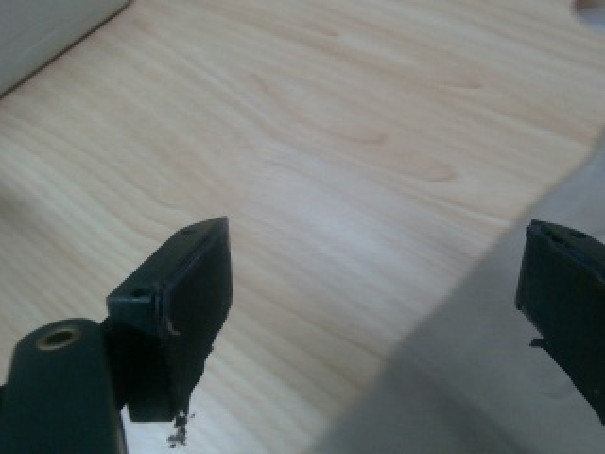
[INFO] 3D distance between the spot at <155, 263> and the spot at <449, 258>: 5.5 in
[INFO] 3D distance between the spot at <390, 156> and the spot at <443, 263>: 2.6 in
[INFO] 3D distance between the spot at <503, 303> and the spot at <517, 163>: 3.0 in
[INFO] range delta the spot at <390, 156> minus the spot at <449, 258>: 1.3 in
[INFO] distance from camera to the spot at <517, 163>: 7.8 in
